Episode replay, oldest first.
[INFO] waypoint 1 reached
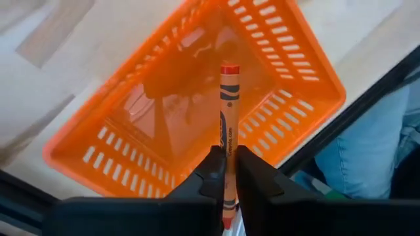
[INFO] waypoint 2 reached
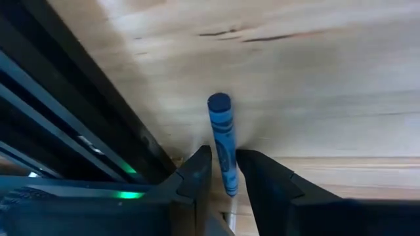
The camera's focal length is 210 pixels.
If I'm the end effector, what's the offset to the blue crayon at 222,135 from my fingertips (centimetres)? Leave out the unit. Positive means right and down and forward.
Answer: -0.6, -2.3, -2.4
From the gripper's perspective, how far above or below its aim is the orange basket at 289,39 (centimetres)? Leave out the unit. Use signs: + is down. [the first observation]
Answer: -5.7
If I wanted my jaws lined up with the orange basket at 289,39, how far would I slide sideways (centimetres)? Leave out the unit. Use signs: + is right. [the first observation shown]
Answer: 3.8
